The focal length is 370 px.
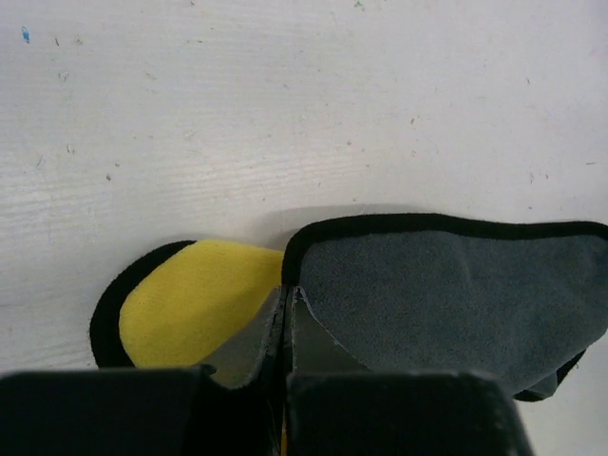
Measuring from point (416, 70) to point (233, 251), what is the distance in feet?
0.49

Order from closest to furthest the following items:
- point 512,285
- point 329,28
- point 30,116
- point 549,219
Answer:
point 30,116, point 329,28, point 512,285, point 549,219

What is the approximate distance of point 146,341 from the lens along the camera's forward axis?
6.19 inches

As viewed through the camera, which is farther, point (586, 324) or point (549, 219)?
point (549, 219)

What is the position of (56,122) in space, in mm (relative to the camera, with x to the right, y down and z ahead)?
(-106, -45, 152)

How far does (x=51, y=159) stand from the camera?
15.2cm

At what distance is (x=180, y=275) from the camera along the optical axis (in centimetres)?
16.3

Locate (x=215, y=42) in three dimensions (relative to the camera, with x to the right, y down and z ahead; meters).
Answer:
(-0.045, -0.090, 0.175)

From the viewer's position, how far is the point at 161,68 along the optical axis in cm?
16.7

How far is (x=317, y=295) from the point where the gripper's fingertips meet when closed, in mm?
27

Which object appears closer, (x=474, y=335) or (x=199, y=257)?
(x=199, y=257)

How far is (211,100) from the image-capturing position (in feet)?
0.57

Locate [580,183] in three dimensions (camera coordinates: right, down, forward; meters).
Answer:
(0.198, -0.035, 0.268)

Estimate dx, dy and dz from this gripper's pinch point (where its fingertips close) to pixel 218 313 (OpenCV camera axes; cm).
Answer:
(-3.3, 1.2, 1.7)

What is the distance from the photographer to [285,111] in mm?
188

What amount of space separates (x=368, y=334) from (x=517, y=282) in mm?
109

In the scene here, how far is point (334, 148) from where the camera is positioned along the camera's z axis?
0.20 metres

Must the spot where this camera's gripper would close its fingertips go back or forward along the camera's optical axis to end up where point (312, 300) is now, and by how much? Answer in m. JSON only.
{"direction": "forward", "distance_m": 0.022}

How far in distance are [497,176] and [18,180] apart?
0.841 ft

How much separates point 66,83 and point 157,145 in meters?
0.04

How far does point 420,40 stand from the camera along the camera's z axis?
0.714 feet

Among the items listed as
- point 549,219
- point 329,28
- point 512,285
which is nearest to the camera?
point 329,28

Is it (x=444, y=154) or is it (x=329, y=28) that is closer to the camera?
(x=329, y=28)

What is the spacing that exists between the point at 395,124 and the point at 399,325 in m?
0.11

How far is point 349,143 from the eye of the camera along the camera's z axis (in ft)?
0.66

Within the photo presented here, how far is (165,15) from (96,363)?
15.7cm

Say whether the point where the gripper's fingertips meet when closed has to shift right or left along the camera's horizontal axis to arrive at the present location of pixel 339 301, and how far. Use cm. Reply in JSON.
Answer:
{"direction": "right", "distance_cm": 2.2}
